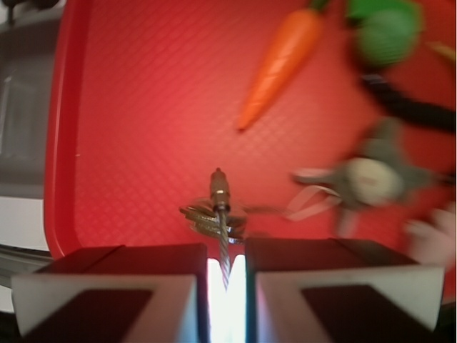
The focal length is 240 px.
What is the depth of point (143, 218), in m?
0.206
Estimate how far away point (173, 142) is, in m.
0.206
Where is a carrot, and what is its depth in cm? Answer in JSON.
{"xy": [297, 36], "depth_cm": 18.4}
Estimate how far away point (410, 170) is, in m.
0.180
